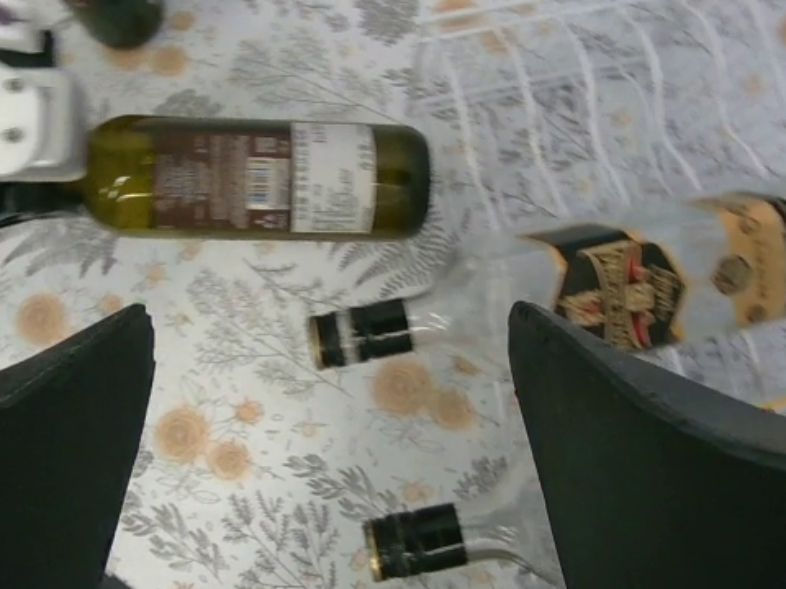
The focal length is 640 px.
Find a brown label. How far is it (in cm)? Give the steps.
Location: (757, 272)
Edges: (741, 194), (768, 320)
Size in the image = √((768 − 741)² + (320 − 194)²) = 129 px
Real size ≈ 6.3 cm
Depth = focal length × real size ÷ size in the image = 640 × 6.3 ÷ 129 = 31.3 cm
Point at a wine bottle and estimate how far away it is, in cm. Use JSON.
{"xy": [701, 267], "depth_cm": 30.1}
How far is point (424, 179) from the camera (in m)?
0.376
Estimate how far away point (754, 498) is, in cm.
6.2
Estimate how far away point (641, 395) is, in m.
0.089
